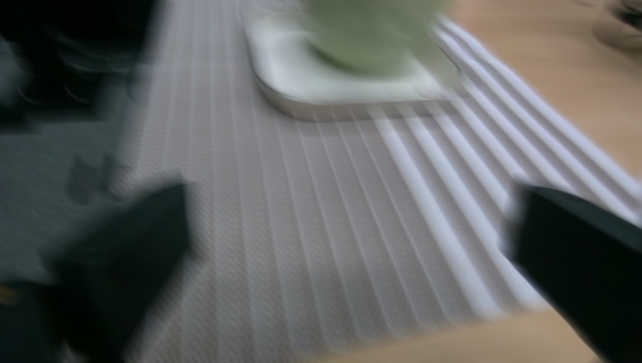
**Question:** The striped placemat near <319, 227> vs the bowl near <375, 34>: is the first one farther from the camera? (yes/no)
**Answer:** no

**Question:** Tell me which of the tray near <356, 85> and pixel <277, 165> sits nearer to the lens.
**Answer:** Looks like pixel <277, 165>.

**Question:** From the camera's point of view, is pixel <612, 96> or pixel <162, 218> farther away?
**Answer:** Farther: pixel <612, 96>

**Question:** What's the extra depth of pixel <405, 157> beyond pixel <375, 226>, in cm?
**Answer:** Close to 3.6 cm.

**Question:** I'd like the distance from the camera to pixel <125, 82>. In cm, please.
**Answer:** Approximately 126.1 cm.

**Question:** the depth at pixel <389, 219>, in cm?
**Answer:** Approximately 16.7 cm.

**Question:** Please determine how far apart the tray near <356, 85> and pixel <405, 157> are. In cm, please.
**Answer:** The distance is about 7.8 cm.

